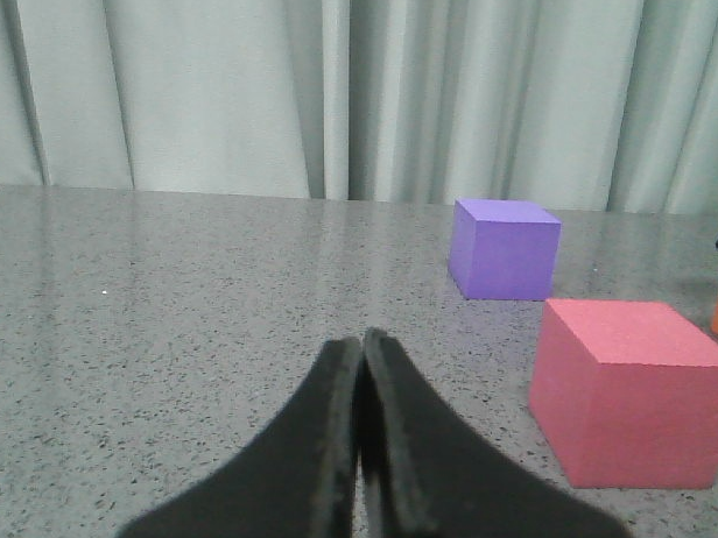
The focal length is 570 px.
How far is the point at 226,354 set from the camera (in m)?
0.323

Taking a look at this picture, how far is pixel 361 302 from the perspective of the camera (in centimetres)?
40.0

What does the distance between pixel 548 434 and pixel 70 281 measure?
328 millimetres

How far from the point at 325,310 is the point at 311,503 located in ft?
1.052

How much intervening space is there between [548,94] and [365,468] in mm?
634

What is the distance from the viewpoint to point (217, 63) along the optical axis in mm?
599

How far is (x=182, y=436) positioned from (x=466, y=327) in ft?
0.621

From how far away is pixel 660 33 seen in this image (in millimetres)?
626

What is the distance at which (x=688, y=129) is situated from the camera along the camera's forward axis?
0.659m

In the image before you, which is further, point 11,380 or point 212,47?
point 212,47

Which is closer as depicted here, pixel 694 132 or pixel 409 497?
pixel 409 497

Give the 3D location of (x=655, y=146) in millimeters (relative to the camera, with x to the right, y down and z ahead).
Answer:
(341, -142, 656)

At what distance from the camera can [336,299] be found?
39.9 centimetres

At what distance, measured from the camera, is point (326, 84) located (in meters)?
0.617

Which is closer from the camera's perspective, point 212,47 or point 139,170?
point 212,47

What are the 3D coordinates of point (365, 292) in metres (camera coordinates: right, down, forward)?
(0.005, 0.017, 0.415)

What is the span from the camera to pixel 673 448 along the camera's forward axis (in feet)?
0.773
